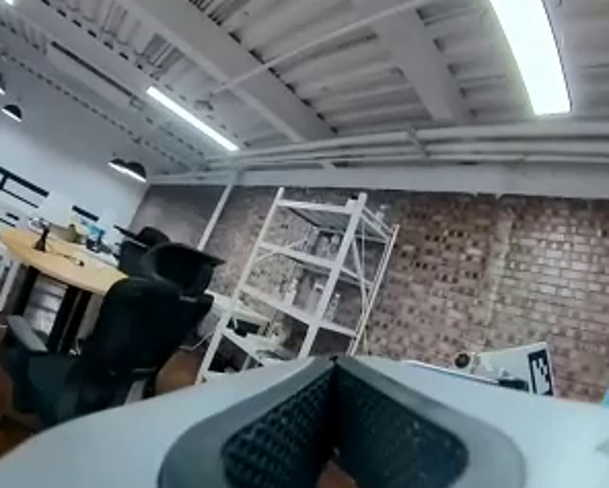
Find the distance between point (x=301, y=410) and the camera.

About 8.8 cm.

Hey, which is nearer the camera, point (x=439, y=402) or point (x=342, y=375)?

Point (x=439, y=402) is nearer the lens.

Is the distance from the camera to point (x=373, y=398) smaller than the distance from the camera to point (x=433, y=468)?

No

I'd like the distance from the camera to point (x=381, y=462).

Around 8.4 cm.

